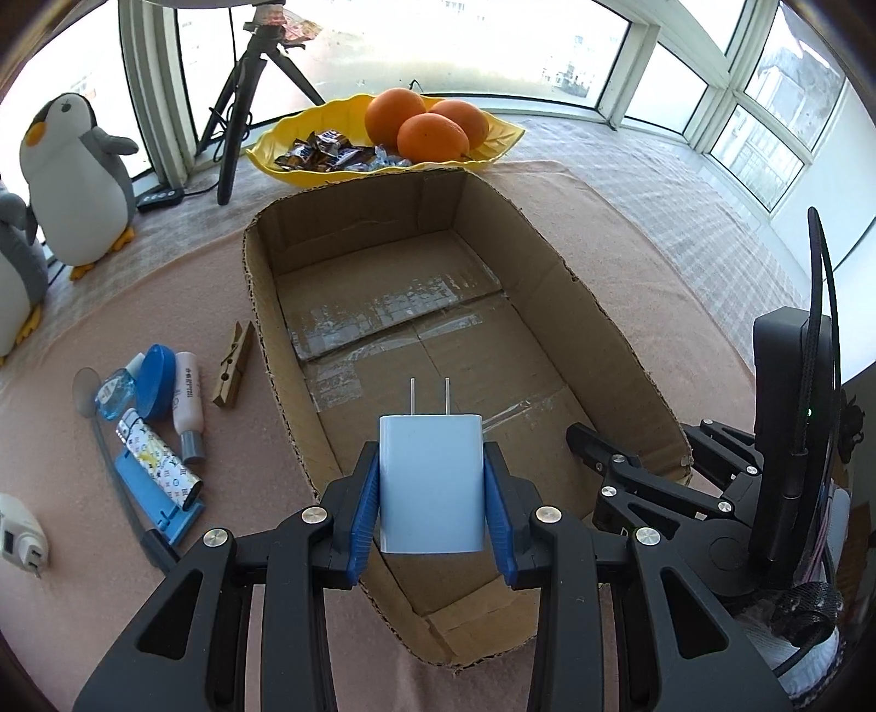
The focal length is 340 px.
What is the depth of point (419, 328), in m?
0.217
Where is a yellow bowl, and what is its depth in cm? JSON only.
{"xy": [342, 114], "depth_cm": 31.9}
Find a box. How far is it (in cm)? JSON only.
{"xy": [381, 282], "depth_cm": 23.1}
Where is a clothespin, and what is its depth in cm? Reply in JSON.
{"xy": [232, 367], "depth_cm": 18.1}
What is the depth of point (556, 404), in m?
0.203
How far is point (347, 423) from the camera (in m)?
0.182
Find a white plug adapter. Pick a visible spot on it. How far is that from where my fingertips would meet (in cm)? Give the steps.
Where the fingertips would meet: pixel (431, 451), depth ≈ 13.1 cm
White plug adapter: pixel (430, 455), depth ≈ 10.6 cm
Ahead = object depth − fingertip depth = 10.6 − 13.1 = -2.5 cm
Right of the fingertips ≈ 0.0 cm
Down from the fingertips ≈ -0.5 cm
Distance = √(ahead² + right² + down²) = √((-2.5)² + 0.0² + (-0.5)²) = 2.5 cm
